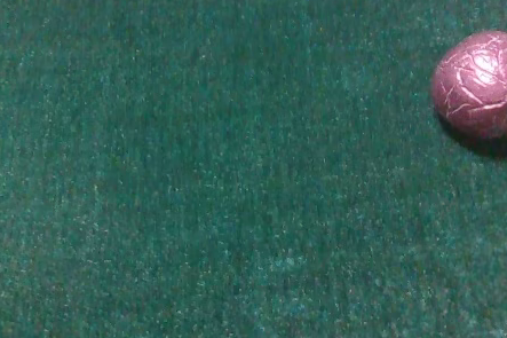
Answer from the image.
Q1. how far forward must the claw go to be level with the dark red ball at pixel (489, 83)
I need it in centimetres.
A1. About 25 cm.

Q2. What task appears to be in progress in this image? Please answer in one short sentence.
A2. No task is clearly under way, as the image shows only a round object resting on a surface.

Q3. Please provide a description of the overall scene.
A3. The image shows a dark green, fabric-like surface that fills most of the view. A shiny pink, foil-like round object sits near the upper right and is partly cut off by the edge of the image. The rest of the surface is empty.

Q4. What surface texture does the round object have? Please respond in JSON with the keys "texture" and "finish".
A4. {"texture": "wrinkled", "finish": "shiny"}

